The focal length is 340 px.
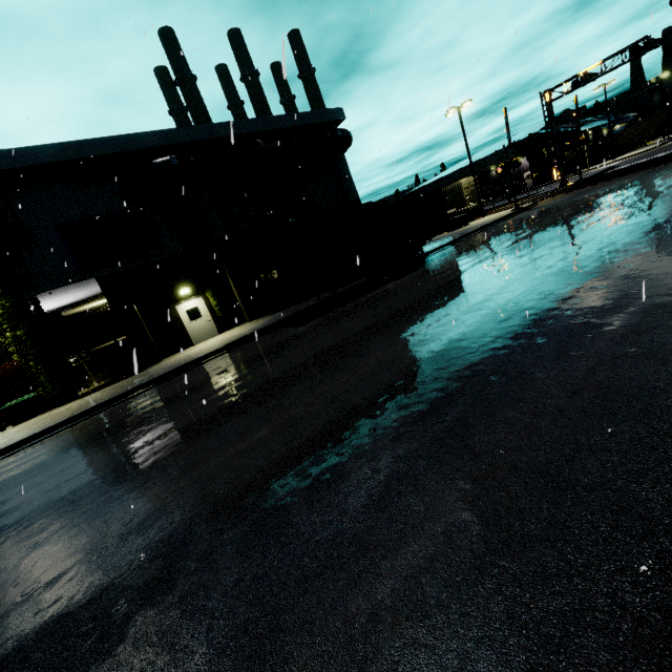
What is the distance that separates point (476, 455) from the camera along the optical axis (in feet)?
12.1

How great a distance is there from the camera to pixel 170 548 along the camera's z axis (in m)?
4.02

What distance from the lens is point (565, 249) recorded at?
10.8 metres

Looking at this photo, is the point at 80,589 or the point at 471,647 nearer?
the point at 471,647

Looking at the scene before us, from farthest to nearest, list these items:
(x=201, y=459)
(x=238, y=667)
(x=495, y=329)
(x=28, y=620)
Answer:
(x=495, y=329) → (x=201, y=459) → (x=28, y=620) → (x=238, y=667)

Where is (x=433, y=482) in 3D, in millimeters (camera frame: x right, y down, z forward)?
(1022, 1542, 3537)

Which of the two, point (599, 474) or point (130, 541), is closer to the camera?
point (599, 474)

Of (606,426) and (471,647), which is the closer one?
(471,647)

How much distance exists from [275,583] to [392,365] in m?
4.47

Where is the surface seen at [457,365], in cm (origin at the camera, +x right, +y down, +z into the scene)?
(211, 52, 584)

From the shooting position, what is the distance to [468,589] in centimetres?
245

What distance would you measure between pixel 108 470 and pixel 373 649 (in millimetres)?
6827

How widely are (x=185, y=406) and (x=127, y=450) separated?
1.87m

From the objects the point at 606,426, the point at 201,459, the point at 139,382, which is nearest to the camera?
the point at 606,426

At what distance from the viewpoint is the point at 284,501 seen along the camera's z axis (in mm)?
4098

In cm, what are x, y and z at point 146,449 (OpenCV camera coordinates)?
(-412, 248, 731)

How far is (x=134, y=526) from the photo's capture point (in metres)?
4.72

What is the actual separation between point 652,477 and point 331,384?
16.7 ft

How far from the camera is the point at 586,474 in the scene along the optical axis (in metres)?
2.99

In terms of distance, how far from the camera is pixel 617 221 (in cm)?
1196

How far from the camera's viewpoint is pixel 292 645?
2.52 meters

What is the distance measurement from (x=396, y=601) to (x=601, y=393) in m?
3.25

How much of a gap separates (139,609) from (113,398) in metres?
11.7
